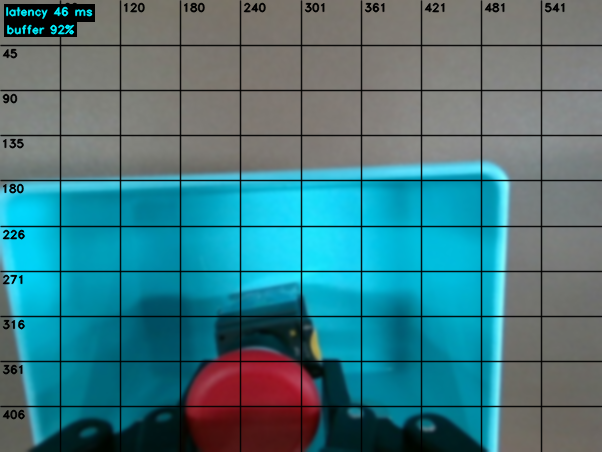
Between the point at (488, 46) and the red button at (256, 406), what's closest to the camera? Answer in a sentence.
The red button at (256, 406) sits closer.
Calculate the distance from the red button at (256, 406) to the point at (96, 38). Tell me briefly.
Somewhere around 16.1cm.
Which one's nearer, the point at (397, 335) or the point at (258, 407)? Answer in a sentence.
The nearer one is the point at (258, 407).
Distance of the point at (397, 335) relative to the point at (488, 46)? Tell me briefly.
Roughly 13.5cm in a straight line.
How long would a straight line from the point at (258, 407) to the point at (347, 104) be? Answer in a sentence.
The distance is about 12.6cm.
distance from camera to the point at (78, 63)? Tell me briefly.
Around 16.8cm.
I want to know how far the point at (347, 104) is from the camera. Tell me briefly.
Looks like 17.4cm.
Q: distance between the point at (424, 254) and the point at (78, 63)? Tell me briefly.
Around 16.7cm, point to point.
